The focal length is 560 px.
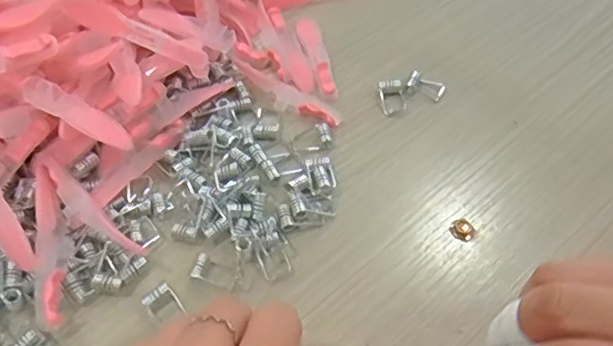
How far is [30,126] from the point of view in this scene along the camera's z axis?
276 mm

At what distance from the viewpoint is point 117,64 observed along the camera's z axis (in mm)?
294

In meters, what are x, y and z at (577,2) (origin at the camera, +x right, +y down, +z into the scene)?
(0.193, -0.121, 0.394)

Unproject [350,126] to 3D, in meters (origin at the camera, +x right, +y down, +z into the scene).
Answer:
(0.026, -0.027, 0.322)

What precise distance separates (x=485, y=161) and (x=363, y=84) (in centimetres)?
8.7

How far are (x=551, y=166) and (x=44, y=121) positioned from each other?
264 mm

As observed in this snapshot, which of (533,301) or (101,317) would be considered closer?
(533,301)

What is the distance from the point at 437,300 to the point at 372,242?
0.042 metres

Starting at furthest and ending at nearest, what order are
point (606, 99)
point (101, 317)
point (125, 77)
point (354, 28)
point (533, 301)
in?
point (354, 28)
point (606, 99)
point (125, 77)
point (101, 317)
point (533, 301)

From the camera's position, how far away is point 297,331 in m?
0.205

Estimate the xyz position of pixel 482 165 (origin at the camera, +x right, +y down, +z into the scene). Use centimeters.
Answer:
(9.5, -0.4, 30.1)

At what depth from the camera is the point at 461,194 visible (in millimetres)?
288

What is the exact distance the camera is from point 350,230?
28.4 centimetres

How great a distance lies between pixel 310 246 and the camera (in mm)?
280

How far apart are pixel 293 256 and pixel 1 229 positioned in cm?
13.3

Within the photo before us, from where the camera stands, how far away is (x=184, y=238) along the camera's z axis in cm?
28.2

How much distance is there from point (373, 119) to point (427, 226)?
7.7cm

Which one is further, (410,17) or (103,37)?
(410,17)

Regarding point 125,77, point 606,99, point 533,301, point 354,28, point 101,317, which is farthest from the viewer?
point 354,28

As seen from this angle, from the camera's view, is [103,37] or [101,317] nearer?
[101,317]

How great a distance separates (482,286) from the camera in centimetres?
26.2

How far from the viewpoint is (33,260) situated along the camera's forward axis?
25.7 cm

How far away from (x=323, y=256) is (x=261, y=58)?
0.141 metres
